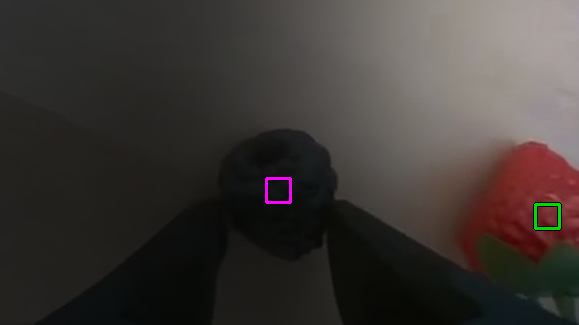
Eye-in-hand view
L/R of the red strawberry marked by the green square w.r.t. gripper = right
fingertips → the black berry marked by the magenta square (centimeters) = 2
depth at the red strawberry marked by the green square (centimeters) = 9
